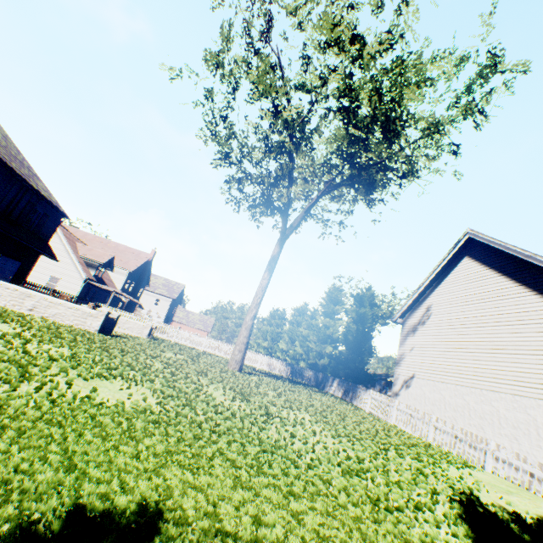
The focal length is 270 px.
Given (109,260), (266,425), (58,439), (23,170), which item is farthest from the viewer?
(109,260)

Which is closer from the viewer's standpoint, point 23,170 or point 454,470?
point 454,470

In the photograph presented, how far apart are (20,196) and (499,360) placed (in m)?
27.5

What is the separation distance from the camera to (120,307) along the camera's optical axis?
1586 inches

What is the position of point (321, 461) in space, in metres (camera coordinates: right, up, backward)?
(0.91, -3.43, -4.91)

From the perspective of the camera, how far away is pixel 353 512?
11.7 feet

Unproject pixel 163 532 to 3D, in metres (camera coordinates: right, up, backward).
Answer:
(-0.97, -2.35, -2.45)

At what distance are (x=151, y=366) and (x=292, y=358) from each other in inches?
1358

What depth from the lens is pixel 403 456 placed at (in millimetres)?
6582

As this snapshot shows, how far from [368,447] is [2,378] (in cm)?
726

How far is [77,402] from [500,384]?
45.3ft

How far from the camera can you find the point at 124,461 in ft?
10.4

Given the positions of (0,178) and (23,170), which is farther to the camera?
(23,170)

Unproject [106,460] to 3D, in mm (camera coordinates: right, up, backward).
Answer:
(-1923, -2200, -3164)

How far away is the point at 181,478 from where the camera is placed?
3186 mm

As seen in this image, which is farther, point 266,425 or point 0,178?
point 0,178

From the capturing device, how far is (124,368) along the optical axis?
22.5 ft

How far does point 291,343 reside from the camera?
4534cm

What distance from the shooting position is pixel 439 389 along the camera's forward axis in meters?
13.2

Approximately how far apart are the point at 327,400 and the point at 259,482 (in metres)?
11.5

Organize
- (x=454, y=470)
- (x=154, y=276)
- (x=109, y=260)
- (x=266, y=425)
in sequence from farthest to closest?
1. (x=154, y=276)
2. (x=109, y=260)
3. (x=454, y=470)
4. (x=266, y=425)

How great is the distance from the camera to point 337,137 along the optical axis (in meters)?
18.9

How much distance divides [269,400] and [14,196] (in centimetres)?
2028
